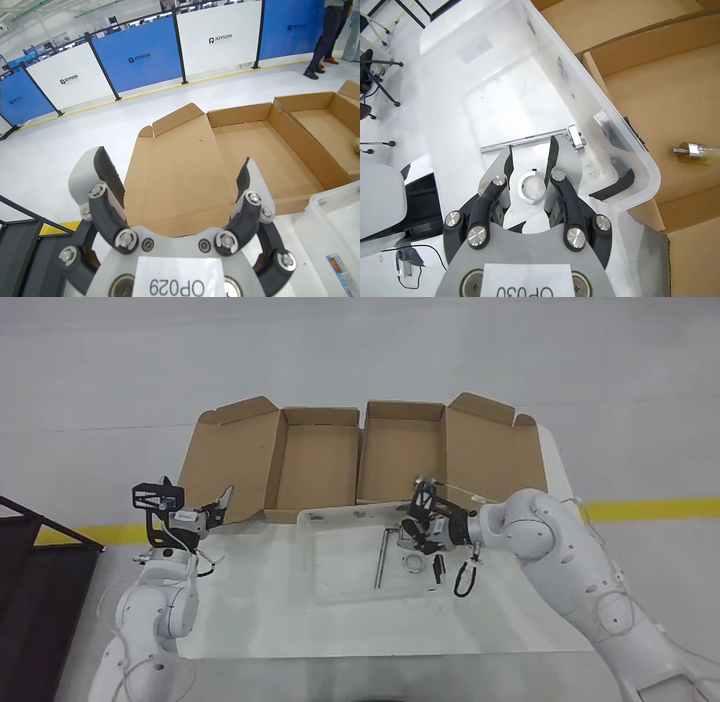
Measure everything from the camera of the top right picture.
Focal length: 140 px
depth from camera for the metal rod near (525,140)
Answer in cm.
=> 23.8 cm
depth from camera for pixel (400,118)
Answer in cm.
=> 140.8 cm
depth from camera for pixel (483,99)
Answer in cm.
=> 28.3 cm
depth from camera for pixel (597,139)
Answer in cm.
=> 20.7 cm
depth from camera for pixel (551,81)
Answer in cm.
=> 24.7 cm
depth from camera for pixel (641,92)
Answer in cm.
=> 20.3 cm
